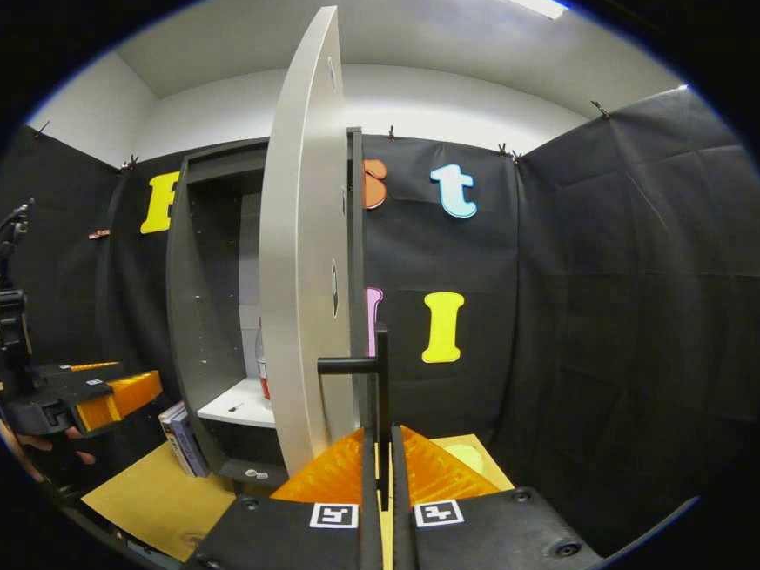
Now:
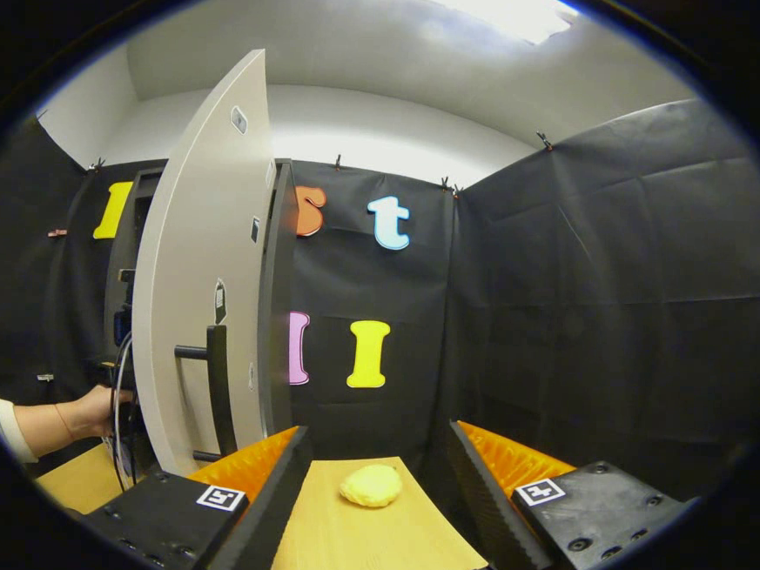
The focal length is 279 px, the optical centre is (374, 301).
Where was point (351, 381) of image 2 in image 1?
[426, 356]
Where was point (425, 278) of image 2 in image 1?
[494, 246]
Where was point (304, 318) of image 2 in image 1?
[377, 294]
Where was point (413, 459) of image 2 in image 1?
[485, 434]
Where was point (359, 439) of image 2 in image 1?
[433, 416]
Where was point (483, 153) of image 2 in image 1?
[533, 120]
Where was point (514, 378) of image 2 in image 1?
[594, 350]
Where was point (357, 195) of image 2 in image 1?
[417, 164]
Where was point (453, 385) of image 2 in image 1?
[528, 357]
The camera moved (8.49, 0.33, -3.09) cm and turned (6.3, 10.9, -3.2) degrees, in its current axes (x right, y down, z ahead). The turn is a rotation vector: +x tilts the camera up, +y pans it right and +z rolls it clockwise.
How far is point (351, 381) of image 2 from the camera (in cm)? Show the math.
Same point in image 1: (426, 356)
Lens distortion: too large to triangulate
Depth ≈ 112.8 cm
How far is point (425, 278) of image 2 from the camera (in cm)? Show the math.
Same point in image 1: (494, 246)
Lens distortion: too large to triangulate
Depth ≈ 123.5 cm
